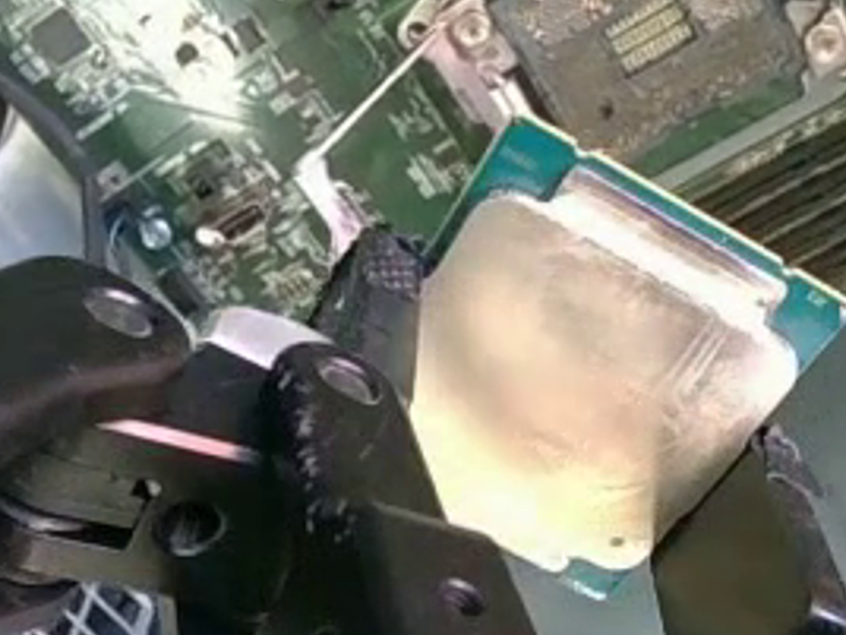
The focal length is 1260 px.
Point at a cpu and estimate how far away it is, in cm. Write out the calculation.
Position in the image: (601, 402)
Endpoints: (440, 236), (726, 469)
Size in the image = sqrt((726 - 440)^2 + (469 - 236)^2) = 369 px
Physical size: about 4.4 cm
Depth = focal length * physical size / size in the image = 1260 * 4.4 / 369 = 15.0 cm
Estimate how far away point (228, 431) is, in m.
0.11
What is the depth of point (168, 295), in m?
0.33
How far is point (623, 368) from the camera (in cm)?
14.1
